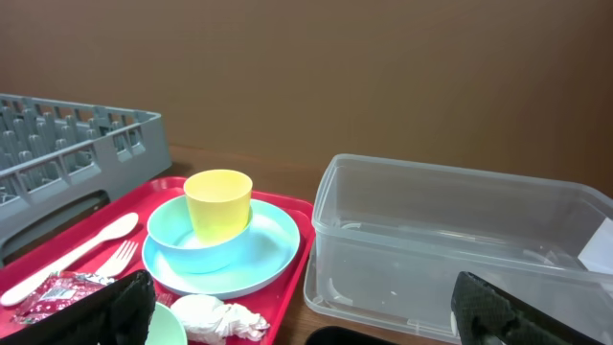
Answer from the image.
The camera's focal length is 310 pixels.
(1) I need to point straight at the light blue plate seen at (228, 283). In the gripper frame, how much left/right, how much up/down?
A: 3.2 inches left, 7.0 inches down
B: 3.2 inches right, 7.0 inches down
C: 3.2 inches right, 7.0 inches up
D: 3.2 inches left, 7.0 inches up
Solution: A
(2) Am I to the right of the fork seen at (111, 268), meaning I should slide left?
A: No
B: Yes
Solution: B
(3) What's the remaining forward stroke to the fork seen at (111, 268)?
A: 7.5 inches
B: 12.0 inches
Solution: A
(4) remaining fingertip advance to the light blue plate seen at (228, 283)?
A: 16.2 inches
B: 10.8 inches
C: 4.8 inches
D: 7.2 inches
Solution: D
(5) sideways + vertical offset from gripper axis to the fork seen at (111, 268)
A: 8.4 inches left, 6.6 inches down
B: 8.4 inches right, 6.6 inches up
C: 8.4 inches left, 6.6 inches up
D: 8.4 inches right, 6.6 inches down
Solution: A
